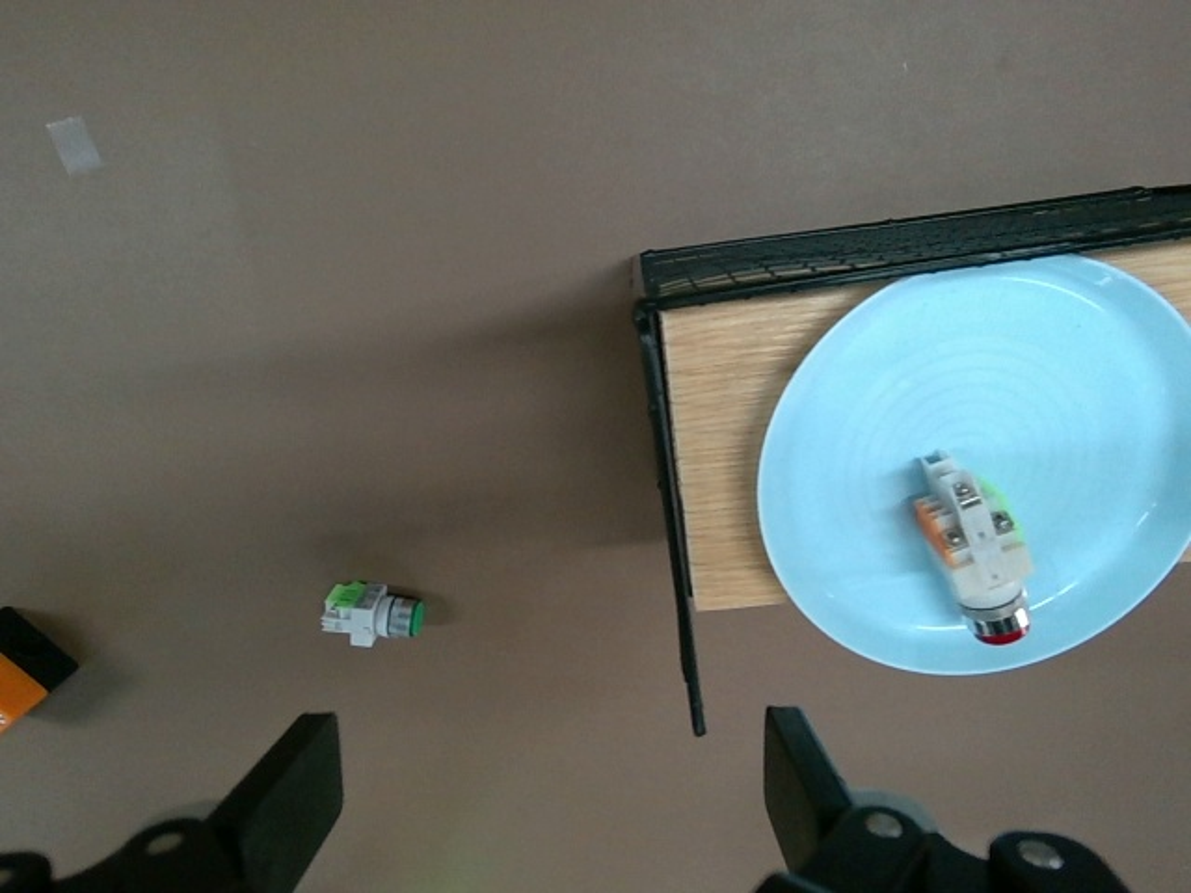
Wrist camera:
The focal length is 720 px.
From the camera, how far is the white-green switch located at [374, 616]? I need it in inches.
About 19.7 inches
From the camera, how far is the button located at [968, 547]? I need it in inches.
About 11.8 inches
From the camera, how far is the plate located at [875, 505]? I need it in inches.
About 12.7 inches
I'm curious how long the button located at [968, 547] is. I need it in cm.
About 8.6 centimeters
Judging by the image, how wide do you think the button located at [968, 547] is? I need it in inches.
About 1.4 inches
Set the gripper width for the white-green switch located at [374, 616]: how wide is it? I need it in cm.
About 4.4 centimeters
